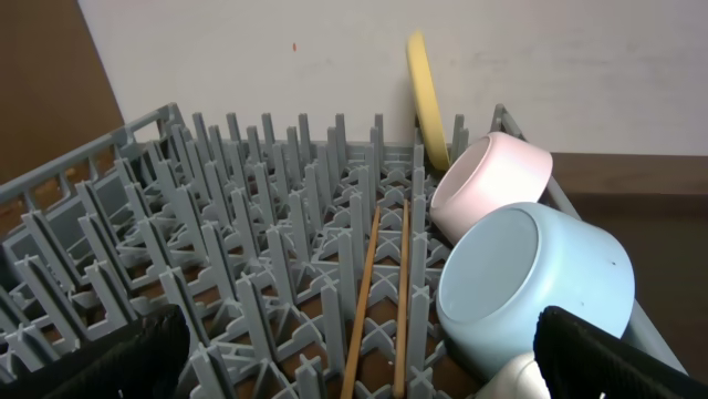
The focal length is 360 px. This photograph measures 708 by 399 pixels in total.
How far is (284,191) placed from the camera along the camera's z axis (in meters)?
0.453

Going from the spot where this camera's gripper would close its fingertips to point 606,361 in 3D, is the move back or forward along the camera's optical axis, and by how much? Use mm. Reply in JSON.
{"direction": "back", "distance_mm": 26}

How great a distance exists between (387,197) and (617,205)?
0.277 metres

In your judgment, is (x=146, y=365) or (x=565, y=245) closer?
(x=146, y=365)

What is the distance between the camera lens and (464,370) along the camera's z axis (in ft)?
0.828

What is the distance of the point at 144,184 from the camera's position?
1.619 feet

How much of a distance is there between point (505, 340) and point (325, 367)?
0.438 ft

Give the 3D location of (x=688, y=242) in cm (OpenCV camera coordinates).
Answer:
(34.4, 4.3, 36.9)

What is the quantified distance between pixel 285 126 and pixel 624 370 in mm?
608

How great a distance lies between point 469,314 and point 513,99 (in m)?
0.442

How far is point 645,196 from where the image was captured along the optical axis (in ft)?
1.459

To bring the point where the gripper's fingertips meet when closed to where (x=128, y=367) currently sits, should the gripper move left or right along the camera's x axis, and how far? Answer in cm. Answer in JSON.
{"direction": "left", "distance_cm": 4.6}

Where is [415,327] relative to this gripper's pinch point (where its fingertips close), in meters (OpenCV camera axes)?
(0.036, 0.043, 0.122)

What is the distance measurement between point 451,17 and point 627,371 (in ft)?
1.765

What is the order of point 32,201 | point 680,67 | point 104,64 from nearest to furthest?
point 32,201 < point 680,67 < point 104,64

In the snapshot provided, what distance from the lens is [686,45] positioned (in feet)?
1.585

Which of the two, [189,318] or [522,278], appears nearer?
[522,278]

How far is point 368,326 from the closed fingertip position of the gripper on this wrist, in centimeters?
19.4

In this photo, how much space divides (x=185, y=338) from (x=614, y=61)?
62.5cm

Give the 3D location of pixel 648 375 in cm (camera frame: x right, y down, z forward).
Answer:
(5.0, 3.0, 6.1)

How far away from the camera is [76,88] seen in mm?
577

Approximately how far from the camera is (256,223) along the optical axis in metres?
0.424

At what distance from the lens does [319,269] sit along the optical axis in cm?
33.1

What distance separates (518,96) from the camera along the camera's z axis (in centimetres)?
54.7

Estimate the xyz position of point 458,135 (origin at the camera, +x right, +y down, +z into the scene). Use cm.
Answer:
(14.2, -9.0, 50.2)

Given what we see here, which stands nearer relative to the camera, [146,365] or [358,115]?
[146,365]

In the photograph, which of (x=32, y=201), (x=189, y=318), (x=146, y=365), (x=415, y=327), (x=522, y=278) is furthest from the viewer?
(x=32, y=201)
